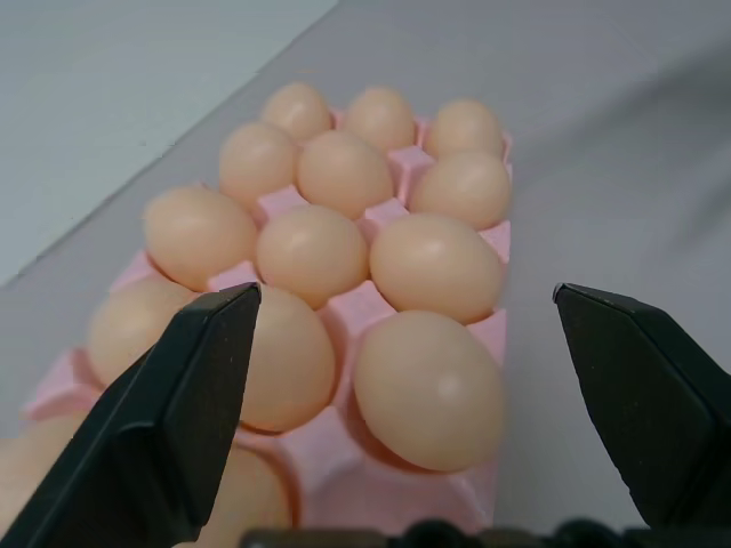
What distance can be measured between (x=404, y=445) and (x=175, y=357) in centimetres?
6.5

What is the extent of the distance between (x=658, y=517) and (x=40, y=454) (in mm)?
131

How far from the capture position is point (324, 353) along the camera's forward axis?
13.2 centimetres

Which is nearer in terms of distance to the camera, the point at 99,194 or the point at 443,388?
the point at 443,388

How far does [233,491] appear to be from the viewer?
105mm

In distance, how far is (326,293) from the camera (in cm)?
14.8

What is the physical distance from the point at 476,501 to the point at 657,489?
0.05m

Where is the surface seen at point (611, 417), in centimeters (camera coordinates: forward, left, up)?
(8.1, -4.5, -2.6)

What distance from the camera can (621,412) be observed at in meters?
0.08

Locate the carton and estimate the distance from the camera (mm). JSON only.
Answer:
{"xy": [356, 489], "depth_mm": 118}

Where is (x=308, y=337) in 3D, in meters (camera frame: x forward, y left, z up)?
(0.130, 0.016, -0.018)

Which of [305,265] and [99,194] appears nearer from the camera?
[305,265]

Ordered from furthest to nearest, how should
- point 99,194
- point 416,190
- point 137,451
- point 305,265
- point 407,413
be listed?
point 99,194 > point 416,190 > point 305,265 > point 407,413 > point 137,451

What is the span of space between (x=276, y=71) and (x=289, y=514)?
318 millimetres

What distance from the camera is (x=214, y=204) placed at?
16.9 cm

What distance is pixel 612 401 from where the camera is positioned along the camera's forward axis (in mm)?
81

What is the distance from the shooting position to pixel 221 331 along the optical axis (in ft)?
0.26

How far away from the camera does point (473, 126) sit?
0.21m
